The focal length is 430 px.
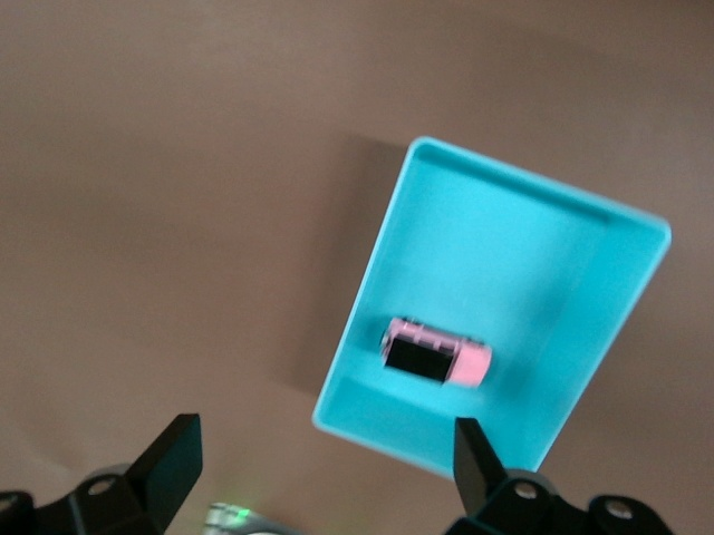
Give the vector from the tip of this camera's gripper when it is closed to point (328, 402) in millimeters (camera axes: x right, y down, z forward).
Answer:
(-25, 93, 328)

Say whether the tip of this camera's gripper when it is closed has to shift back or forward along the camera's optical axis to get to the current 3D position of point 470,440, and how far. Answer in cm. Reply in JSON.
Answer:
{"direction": "back", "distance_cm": 3.5}

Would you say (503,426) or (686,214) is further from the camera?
(503,426)

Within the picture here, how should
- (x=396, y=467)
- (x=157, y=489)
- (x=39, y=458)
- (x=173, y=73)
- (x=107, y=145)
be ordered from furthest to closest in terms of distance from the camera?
1. (x=39, y=458)
2. (x=396, y=467)
3. (x=107, y=145)
4. (x=173, y=73)
5. (x=157, y=489)

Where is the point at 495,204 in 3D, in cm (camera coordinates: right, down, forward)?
(14.8, -7.0, 46.7)

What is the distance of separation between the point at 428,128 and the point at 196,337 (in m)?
0.388

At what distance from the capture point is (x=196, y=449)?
14.9cm

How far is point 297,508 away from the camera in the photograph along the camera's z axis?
62.0 cm

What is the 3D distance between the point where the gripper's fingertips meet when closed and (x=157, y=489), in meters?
0.064

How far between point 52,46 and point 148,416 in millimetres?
483

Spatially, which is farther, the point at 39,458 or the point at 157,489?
the point at 39,458

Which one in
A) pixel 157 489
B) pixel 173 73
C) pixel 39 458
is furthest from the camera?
pixel 39 458

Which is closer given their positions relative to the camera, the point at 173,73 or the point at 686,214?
the point at 686,214

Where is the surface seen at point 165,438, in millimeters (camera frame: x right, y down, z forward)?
(-59, 51, 130)

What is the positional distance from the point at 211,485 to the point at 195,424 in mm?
575

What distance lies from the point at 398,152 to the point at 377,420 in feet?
1.001

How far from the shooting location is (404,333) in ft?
1.614

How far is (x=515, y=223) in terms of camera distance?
18.49 inches

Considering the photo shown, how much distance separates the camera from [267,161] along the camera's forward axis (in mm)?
489

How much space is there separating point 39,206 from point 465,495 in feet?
2.041

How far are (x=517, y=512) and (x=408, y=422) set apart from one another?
17.13 inches

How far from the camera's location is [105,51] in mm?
480

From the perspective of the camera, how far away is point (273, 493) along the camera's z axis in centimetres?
61.8

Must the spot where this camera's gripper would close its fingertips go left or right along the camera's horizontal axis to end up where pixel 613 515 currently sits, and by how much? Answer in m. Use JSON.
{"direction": "right", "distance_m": 0.066}

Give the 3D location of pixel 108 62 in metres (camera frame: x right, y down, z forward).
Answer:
(-0.283, -0.233, 0.483)

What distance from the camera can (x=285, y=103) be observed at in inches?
18.46

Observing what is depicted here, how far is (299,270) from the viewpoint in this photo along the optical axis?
0.519 metres
